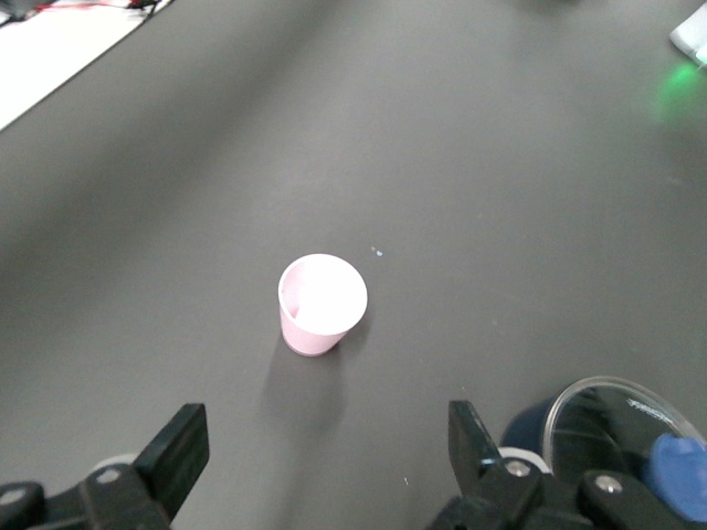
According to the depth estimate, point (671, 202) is 68.3 cm from the camera.
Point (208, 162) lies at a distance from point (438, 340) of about 33.2 cm.
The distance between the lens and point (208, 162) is 50.2 cm.
